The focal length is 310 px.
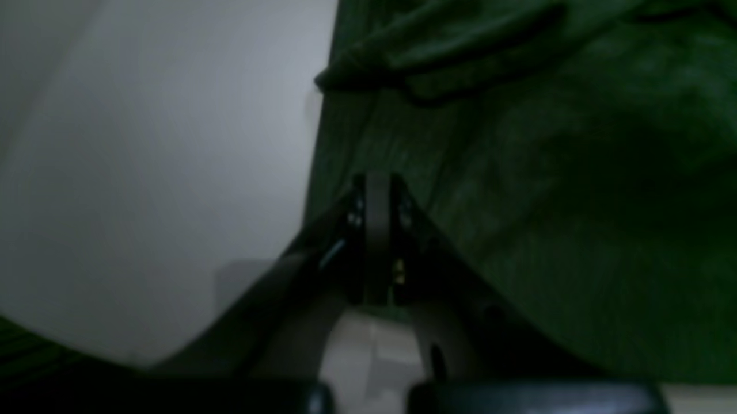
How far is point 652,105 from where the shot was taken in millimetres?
143

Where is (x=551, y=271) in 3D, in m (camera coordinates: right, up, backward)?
(0.081, -0.028, -0.143)

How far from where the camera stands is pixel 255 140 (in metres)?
0.17

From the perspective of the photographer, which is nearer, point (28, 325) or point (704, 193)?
point (704, 193)

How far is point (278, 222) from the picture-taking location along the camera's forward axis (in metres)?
0.17

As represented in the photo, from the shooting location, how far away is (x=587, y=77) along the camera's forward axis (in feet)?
0.48

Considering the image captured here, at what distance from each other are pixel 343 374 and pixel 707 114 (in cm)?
20.9

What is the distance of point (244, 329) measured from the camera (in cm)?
5.7

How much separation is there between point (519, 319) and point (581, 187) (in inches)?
4.53

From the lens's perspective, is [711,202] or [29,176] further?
[29,176]

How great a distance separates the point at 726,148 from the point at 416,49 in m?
0.14

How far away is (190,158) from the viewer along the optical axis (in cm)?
17.6

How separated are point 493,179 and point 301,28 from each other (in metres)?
0.13

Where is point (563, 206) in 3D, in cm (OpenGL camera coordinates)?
(8.8, 0.2, -14.5)

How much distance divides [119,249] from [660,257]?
0.28m

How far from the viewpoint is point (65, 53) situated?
0.19m

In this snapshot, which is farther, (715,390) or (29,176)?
(29,176)

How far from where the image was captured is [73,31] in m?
0.19

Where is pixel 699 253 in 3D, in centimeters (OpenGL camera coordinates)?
(14.8, -2.0, -14.0)

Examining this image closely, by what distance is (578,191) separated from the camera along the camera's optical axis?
145mm

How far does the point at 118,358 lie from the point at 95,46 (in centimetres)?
18.8
